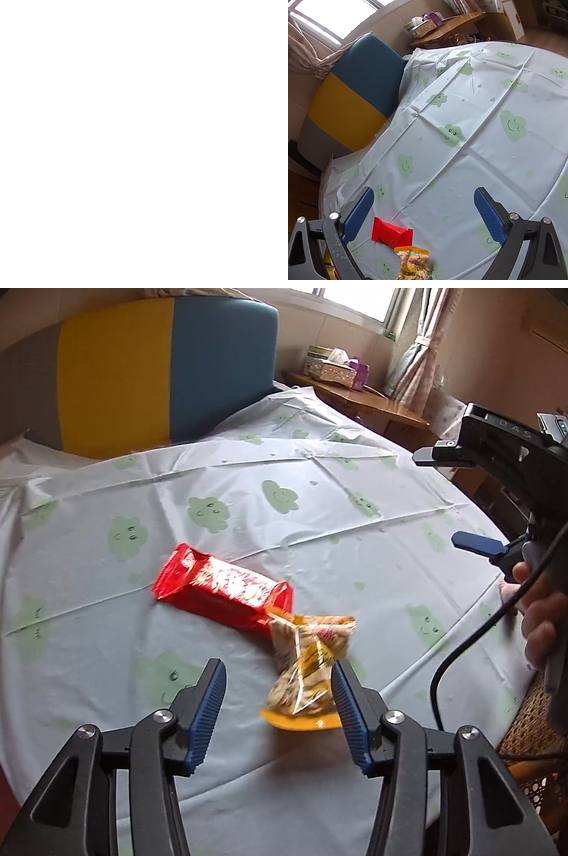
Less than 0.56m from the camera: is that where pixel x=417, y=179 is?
yes
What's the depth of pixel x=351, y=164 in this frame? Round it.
0.70m
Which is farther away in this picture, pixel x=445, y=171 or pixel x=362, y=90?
pixel x=362, y=90
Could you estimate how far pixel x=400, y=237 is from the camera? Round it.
0.19m
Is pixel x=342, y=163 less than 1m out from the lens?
yes
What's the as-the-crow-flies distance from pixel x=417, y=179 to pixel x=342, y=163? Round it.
0.71m
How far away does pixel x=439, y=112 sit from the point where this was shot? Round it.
0.31m
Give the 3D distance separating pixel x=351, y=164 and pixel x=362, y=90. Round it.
0.47m
